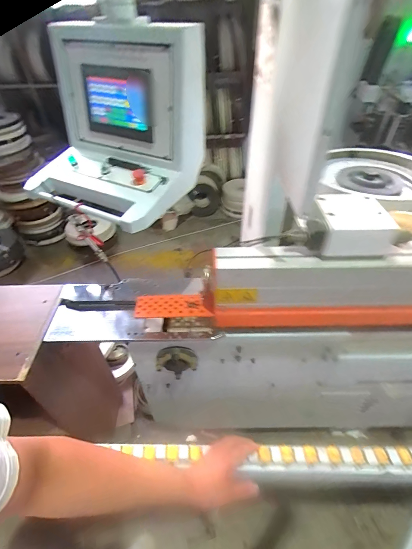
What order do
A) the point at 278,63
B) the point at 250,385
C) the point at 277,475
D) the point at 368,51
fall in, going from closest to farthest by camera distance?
the point at 277,475 → the point at 278,63 → the point at 250,385 → the point at 368,51

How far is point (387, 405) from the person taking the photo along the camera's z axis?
1204 mm

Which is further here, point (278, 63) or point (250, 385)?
point (250, 385)

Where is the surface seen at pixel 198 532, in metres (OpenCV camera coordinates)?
(-0.031, 1.017, 1.130)

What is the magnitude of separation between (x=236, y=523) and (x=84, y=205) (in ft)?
4.344

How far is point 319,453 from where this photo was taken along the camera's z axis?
62.4 cm

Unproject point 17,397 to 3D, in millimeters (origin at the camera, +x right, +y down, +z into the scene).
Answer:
(-501, 326, 762)

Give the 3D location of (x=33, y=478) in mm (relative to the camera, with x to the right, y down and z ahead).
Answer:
(-236, 280, 393)

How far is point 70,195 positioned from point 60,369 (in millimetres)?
591

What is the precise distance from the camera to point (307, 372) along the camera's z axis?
995 mm

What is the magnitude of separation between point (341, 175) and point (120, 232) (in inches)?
76.86

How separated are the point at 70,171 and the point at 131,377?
3.748 ft

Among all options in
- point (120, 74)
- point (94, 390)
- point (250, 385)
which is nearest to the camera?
point (120, 74)

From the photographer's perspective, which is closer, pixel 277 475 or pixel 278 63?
pixel 277 475

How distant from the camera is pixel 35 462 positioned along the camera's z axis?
39.6cm

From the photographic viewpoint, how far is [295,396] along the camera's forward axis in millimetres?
1143

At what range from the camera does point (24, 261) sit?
8.185 feet

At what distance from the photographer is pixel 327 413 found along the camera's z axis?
128.3 cm

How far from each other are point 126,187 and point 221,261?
0.437m

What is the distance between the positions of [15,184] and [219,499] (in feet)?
8.378

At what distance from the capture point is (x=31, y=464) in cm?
39.3

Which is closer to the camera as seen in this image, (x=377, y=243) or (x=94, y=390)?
(x=377, y=243)

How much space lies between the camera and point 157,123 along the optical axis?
0.968m
